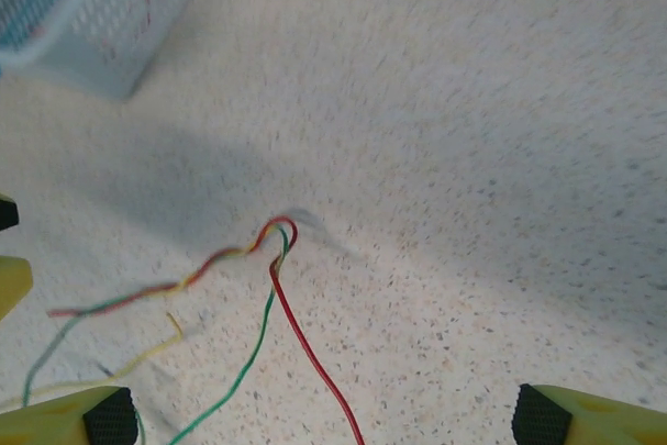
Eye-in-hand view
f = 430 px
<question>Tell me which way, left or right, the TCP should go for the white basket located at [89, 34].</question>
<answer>Left.</answer>
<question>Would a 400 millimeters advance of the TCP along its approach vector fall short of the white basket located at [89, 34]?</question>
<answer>No.</answer>
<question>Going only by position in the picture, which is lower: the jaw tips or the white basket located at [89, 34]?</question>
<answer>The jaw tips.</answer>
